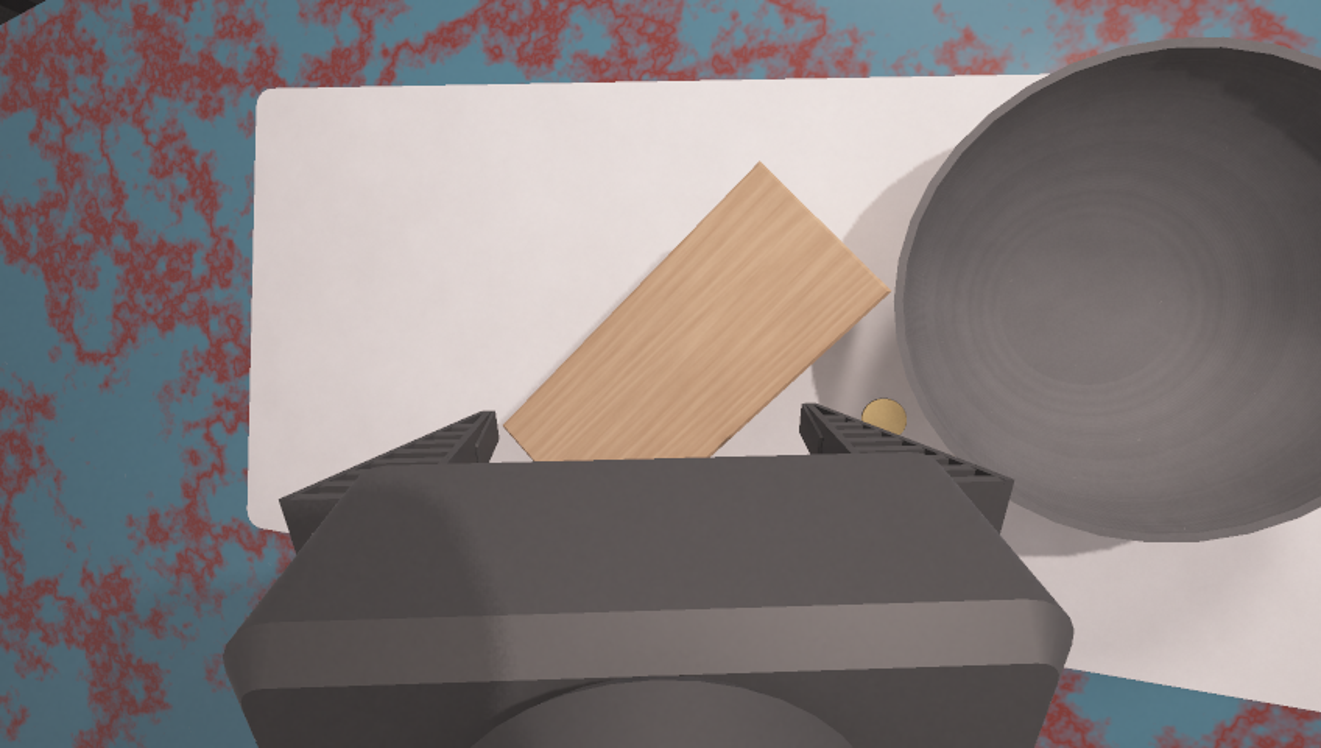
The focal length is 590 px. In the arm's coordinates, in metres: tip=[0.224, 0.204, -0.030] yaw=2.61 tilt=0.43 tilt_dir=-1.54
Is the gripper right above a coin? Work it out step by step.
Coin: at (885, 415)
Spot straight below the gripper: (680, 403)
Gap right in the image ≈ 0.076 m
Gap up in the image ≈ -0.013 m
Image right, in the arm's axes = (cos(yaw), sin(yaw)) = (cos(2.61), sin(2.61)) = (-0.862, 0.507)
Image up, in the arm's axes = (-sin(yaw), cos(yaw)) = (-0.507, -0.862)
Move = gap right × image right + gap up × image up = 0.076 × (-0.862, 0.507) + (-0.013) × (-0.507, -0.862) = (-0.059, 0.050) m
Goal = tip + move = (0.224, 0.204) + (-0.059, 0.050) = (0.165, 0.254) m
Length of the move = √((-0.059)² + 0.050²) = 0.077 m
Lined up (within 0.02 m)? 0.077 ≥ 0.02, so no
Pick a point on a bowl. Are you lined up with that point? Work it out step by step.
Bowl: at (1131, 292)
Spot straight below the gripper: (680, 403)
Gap right in the image ≈ 0.167 m
Gap up in the image ≈ 0.036 m
Image right, in the arm's axes = (cos(yaw), sin(yaw)) = (cos(2.61), sin(2.61)) = (-0.862, 0.507)
Image up, in the arm's axes = (-sin(yaw), cos(yaw)) = (-0.507, -0.862)
Move = gap right × image right + gap up × image up = 0.167 × (-0.862, 0.507) + 0.036 × (-0.507, -0.862) = (-0.162, 0.054) m
Goal = tip + move = (0.224, 0.204) + (-0.162, 0.054) = (0.062, 0.258) m
Length of the move = √((-0.162)² + 0.054²) = 0.171 m
Lined up (within 0.02 m)? 0.171 ≥ 0.02, so no
